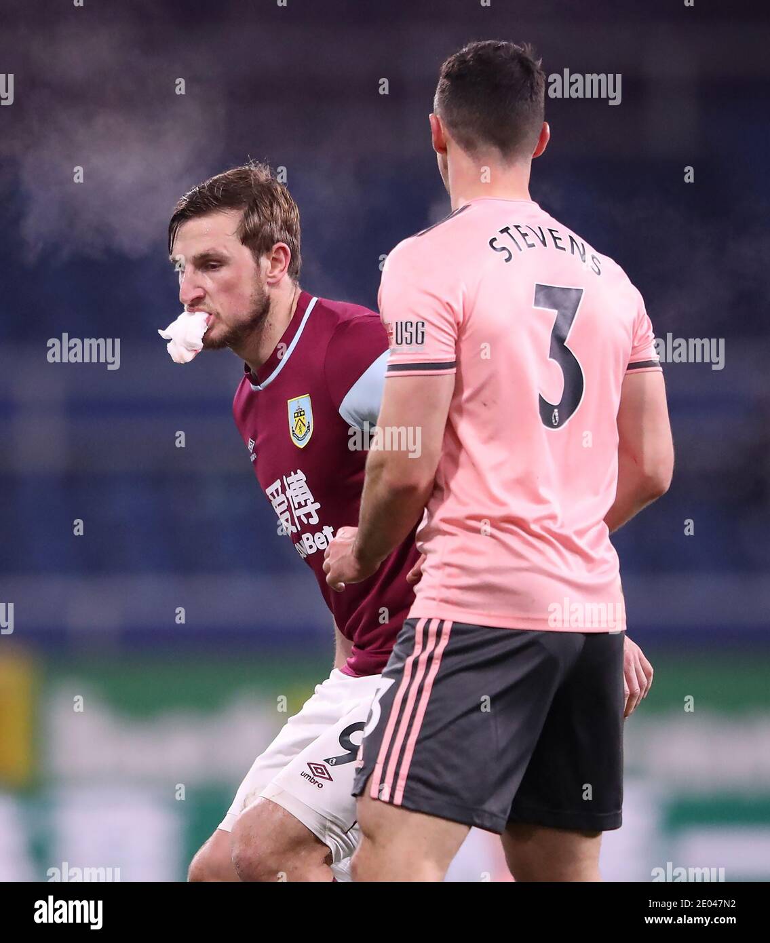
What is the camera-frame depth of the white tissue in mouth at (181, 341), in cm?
488.7
